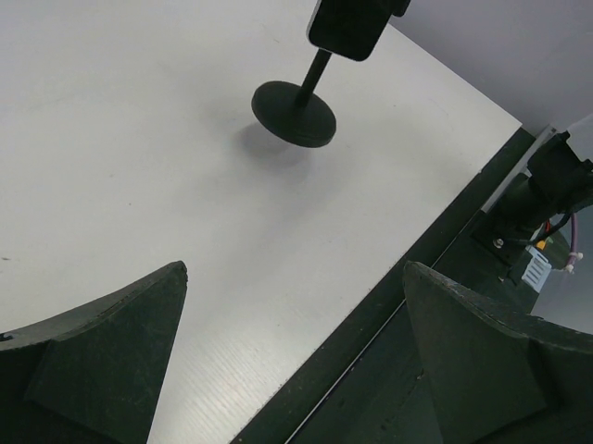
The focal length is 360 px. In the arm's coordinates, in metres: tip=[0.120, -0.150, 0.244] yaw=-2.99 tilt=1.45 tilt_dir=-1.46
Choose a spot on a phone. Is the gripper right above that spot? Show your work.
Phone: pixel (346, 28)
Spot straight below the gripper: (235, 374)
Gap right in the picture ~ 0.057 m
Gap up in the picture ~ 0.265 m
Picture right, in the arm's axes = (cos(yaw), sin(yaw)) = (cos(-2.99), sin(-2.99)) = (-0.989, -0.151)
Picture up, in the arm's axes = (-sin(yaw), cos(yaw)) = (0.151, -0.989)
Move = gap right * picture right + gap up * picture up = 0.057 * (-0.989, -0.151) + 0.265 * (0.151, -0.989) = (-0.016, -0.271) m
Target = tip + move = (0.120, -0.150) + (-0.016, -0.271) = (0.104, -0.421) m
Length of the move = sqrt((-0.016)**2 + (-0.271)**2) = 0.271 m
Lined up (within 0.02 m)? 0.271 >= 0.02, so no
